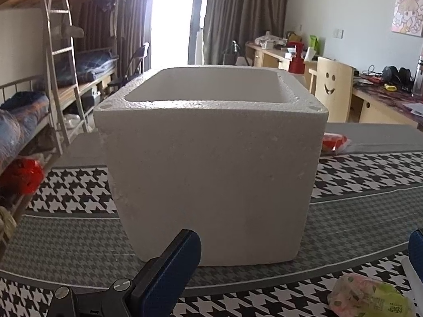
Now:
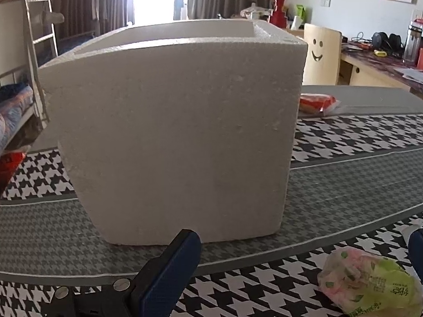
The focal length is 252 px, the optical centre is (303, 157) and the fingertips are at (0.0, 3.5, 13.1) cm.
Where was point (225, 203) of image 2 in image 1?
[253, 234]
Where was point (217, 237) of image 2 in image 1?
[242, 261]
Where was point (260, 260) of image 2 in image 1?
[279, 281]
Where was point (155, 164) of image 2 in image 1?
[198, 200]
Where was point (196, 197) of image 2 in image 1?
[230, 228]
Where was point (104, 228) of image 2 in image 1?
[138, 248]
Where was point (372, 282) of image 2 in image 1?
[373, 302]
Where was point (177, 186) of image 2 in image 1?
[214, 219]
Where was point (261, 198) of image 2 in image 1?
[283, 231]
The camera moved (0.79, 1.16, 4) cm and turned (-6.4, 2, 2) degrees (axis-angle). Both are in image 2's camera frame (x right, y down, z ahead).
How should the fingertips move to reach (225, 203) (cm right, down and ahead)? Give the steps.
Same point in image 1: (253, 234)
Lens distortion: too large to triangulate
Depth ≈ 17.6 cm
Right of the camera ≈ -5.7 cm
Down from the camera ≈ 3.4 cm
From the fingertips = (right, down, depth) − fingertips = (-5.7, 3.4, 17.6) − (0.0, 3.5, 13.1) = (-5.7, -0.1, 4.5) cm
If I closed now, would that point be between the fingertips? no
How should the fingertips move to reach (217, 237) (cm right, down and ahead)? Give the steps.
Same point in image 1: (242, 261)
Lens distortion: too large to triangulate
Depth ≈ 19.5 cm
Right of the camera ≈ -7.2 cm
Down from the camera ≈ 6.7 cm
From the fingertips = (right, down, depth) − fingertips = (-7.2, 6.7, 19.5) − (0.0, 3.5, 13.1) = (-7.2, 3.2, 6.4) cm
If I closed now, would that point be between the fingertips? no
